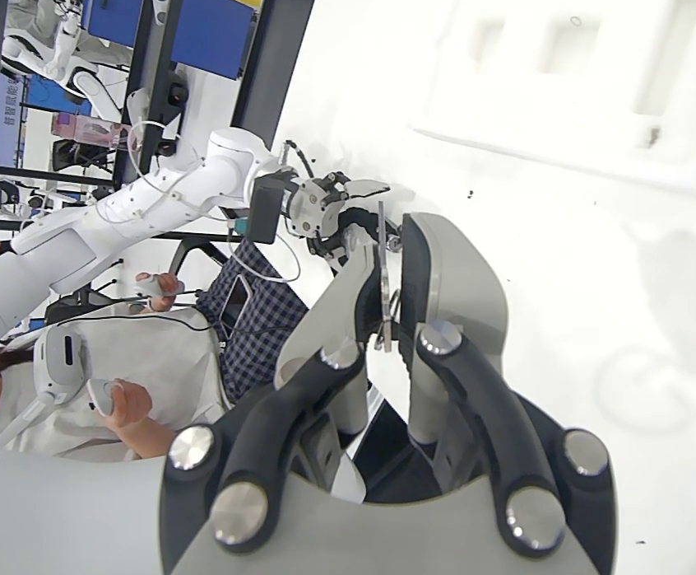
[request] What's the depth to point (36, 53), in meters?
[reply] ~2.346 meters
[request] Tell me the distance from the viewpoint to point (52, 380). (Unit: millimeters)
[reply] ~799 millimeters
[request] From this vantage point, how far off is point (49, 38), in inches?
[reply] ~94.8 inches
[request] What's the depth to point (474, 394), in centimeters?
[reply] ~7.5 centimeters
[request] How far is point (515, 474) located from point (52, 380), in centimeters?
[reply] ~94.4 centimeters
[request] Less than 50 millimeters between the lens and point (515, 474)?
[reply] no
